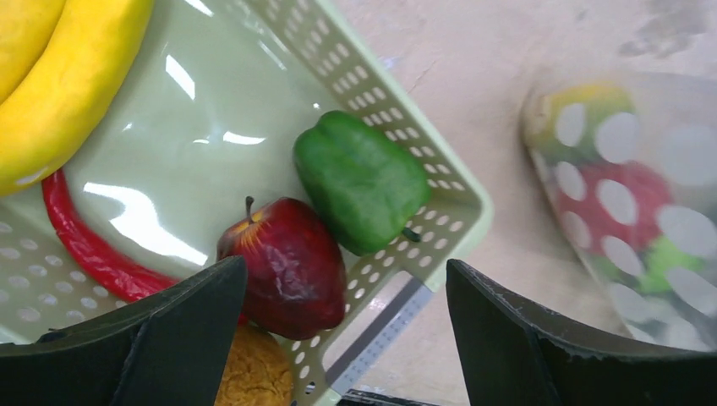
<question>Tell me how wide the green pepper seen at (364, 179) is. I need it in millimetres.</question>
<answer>Close to 67 millimetres.</answer>
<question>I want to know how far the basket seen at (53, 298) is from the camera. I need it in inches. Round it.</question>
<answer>The basket seen at (53, 298) sits about 7 inches away.</answer>
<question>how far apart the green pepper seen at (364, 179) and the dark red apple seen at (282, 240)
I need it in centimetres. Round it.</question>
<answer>approx 6 centimetres</answer>
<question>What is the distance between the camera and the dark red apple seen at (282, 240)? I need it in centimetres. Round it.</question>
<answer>Its depth is about 21 centimetres.</answer>
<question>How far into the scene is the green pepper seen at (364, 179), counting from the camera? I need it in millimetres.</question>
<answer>The camera is 212 millimetres from the green pepper seen at (364, 179).</answer>
